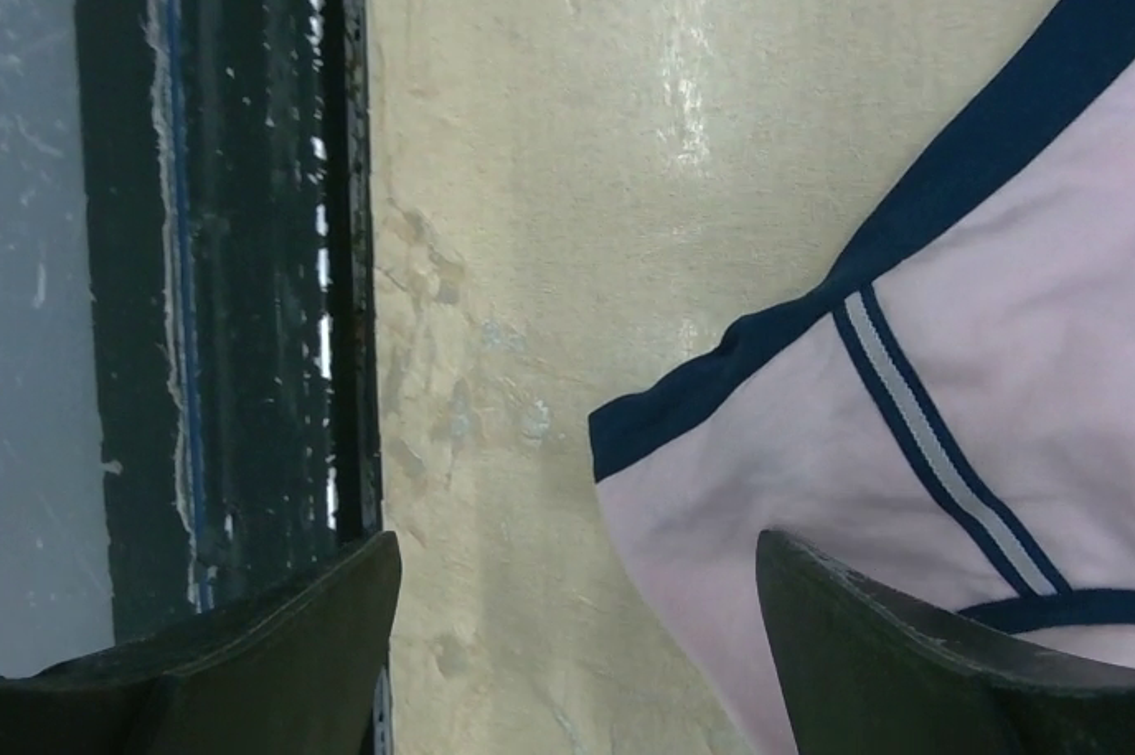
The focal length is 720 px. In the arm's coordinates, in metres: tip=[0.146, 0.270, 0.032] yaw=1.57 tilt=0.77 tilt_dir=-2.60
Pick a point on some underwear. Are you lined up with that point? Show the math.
Underwear: pixel (980, 417)
Spot straight below the gripper: (610, 518)
Offset right in the image ≈ 0.073 m
Offset up in the image ≈ 0.028 m
Image right, in the arm's axes = (cos(yaw), sin(yaw)) = (cos(1.57), sin(1.57)) = (0.001, 1.000)
Image up, in the arm's axes = (-sin(yaw), cos(yaw)) = (-1.000, 0.001)
Move = offset right × image right + offset up × image up = 0.073 × (0.001, 1.000) + 0.028 × (-1.000, 0.001) = (-0.028, 0.073) m
Goal = tip + move = (0.146, 0.270) + (-0.028, 0.073) = (0.118, 0.343) m
Distance to move = √((-0.028)² + 0.073²) = 0.078 m
Lined up (within 0.02 m)? 0.078 ≥ 0.02, so no
